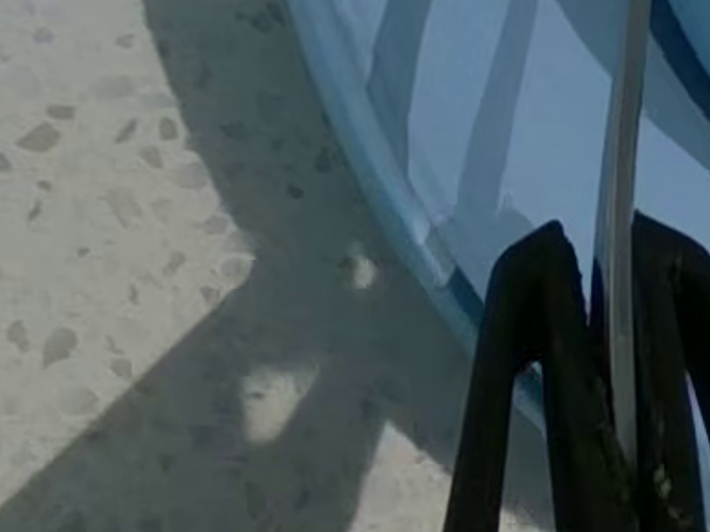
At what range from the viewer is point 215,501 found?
14.1 cm

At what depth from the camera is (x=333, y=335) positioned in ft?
0.499

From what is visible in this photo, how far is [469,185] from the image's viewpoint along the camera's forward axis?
161 mm

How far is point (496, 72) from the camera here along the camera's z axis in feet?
0.555

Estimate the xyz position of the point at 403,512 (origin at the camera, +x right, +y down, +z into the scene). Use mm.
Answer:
(6, 32, 151)

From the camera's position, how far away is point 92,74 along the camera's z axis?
14.5cm

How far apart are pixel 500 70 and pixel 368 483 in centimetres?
6.2

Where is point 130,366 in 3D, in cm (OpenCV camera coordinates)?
(-2.5, 1.2, 14.0)

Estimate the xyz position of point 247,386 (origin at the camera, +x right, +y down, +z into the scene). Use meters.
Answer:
(-0.013, 0.015, 0.146)

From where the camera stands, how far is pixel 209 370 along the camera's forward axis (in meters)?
0.144

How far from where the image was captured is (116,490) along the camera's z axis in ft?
0.447

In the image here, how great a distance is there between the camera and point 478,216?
0.526ft

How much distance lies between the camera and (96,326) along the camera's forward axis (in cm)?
13.9

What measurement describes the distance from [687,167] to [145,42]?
8.3cm
